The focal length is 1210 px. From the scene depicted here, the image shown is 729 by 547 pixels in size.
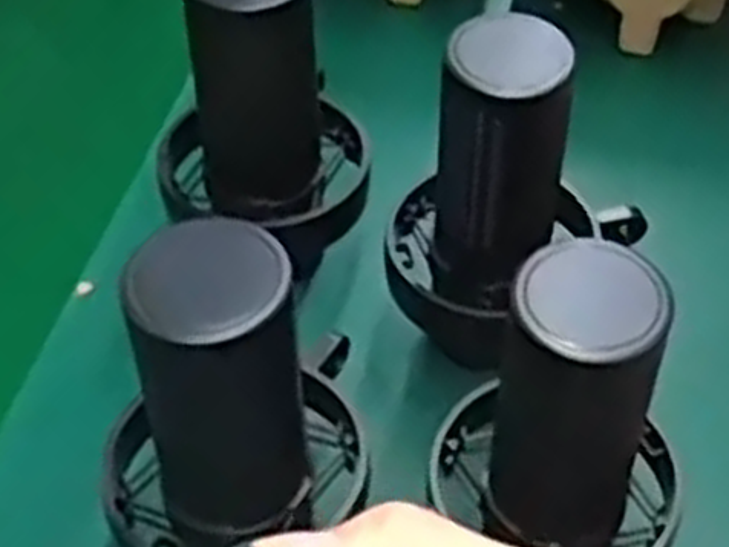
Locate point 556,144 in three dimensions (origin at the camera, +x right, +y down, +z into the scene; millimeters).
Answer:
(79, -53, 492)

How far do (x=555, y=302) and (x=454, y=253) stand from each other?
15.2cm

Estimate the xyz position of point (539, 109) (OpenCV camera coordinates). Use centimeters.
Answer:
(6.8, -6.4, 46.6)

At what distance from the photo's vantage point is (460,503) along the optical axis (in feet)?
1.600

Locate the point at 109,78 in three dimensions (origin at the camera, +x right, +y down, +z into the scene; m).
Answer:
(-0.183, -0.142, 0.911)

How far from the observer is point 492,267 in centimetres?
52.7

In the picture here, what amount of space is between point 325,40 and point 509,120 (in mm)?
325

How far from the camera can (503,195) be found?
0.497 m

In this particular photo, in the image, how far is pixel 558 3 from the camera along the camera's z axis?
2.502ft

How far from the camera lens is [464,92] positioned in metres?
0.470

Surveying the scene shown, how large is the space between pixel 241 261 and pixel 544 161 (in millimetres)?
151

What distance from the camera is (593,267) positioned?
0.401 meters

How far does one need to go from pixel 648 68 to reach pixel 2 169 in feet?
1.530

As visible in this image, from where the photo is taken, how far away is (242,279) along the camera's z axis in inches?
15.88

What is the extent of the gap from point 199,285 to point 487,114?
0.451 ft

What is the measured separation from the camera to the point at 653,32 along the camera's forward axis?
0.718 meters

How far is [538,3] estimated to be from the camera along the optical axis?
2.512ft

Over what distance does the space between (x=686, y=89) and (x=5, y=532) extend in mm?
468
